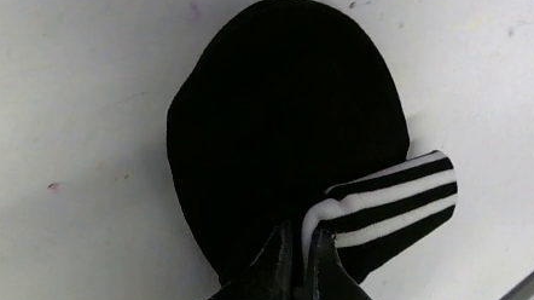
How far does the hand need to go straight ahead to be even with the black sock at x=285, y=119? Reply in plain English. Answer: The black sock at x=285, y=119 is 0.9 inches ahead.
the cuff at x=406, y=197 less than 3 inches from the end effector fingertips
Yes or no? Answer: yes
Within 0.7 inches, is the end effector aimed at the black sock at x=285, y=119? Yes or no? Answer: no
